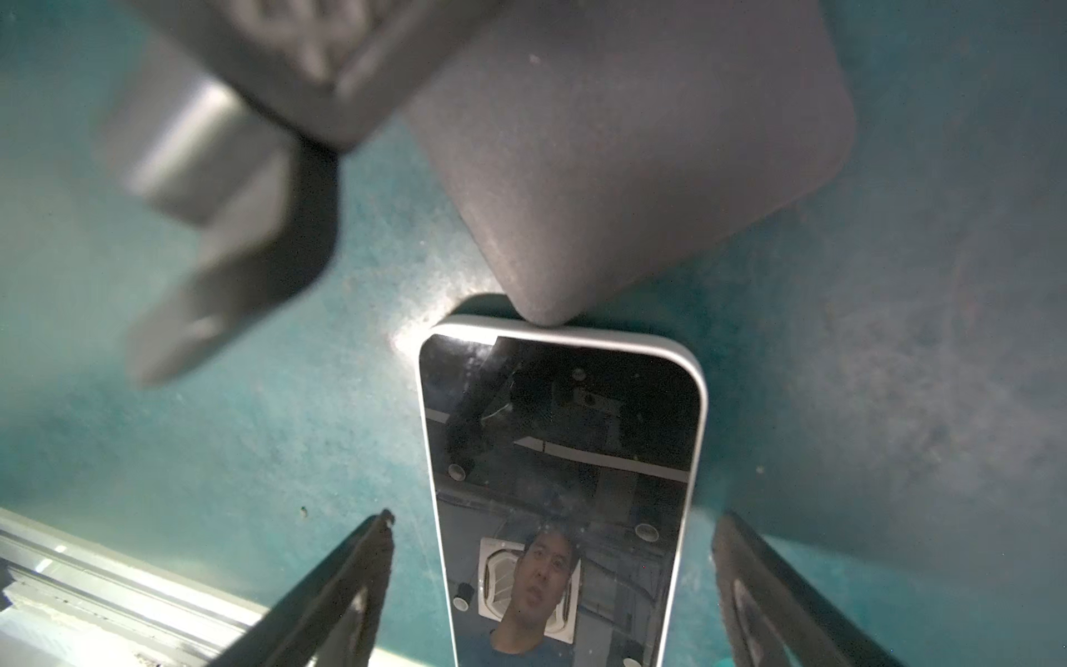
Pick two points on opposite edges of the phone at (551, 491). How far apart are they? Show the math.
Physical span ≈ 7.3 cm
Endpoints: (433, 491), (691, 491)
Span in the image = 691 - 433 = 258 px
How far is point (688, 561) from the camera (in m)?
0.111
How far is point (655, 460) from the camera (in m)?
0.091
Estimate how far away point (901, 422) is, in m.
0.083
